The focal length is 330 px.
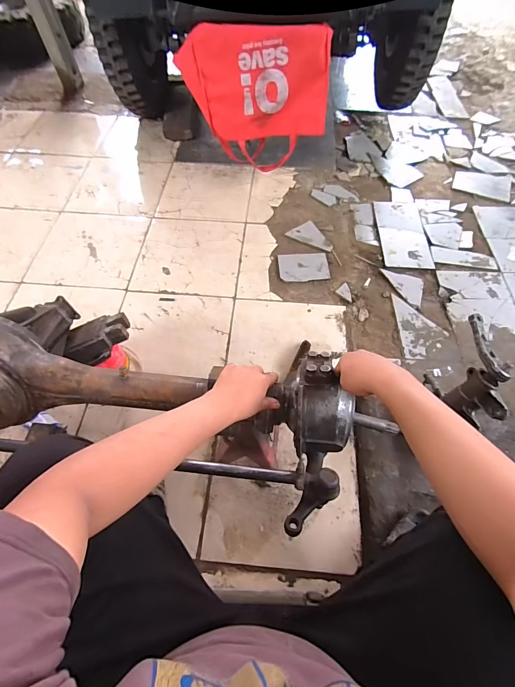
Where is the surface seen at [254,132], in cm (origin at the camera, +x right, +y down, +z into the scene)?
(-1.0, -79.6, 124.2)

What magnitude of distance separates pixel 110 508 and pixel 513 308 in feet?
4.331

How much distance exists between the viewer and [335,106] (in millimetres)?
1704

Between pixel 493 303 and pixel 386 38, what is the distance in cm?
121.6

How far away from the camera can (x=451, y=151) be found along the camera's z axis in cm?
150.3

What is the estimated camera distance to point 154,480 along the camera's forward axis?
39.7 cm

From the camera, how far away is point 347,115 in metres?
1.639

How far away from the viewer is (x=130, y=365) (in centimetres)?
102.1

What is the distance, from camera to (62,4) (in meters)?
1.656

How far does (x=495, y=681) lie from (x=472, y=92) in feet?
7.710

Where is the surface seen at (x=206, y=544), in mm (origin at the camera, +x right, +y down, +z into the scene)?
(-124, 484, 793)

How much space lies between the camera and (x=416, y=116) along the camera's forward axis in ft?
5.326

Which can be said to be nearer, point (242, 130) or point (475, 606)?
point (475, 606)

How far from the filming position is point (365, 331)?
1.092 meters

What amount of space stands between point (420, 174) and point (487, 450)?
145.4 cm

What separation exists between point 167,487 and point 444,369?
868 mm

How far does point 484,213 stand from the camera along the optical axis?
4.311 ft

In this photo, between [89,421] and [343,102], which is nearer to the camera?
[89,421]

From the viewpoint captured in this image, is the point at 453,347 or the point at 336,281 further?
the point at 336,281

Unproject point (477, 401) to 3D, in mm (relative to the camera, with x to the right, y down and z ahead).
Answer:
(504, 133, 755)

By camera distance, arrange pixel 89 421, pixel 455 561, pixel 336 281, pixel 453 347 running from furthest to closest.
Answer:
1. pixel 336 281
2. pixel 453 347
3. pixel 89 421
4. pixel 455 561

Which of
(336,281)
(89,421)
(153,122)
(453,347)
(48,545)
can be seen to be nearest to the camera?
(48,545)

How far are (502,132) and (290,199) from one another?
111.3 cm
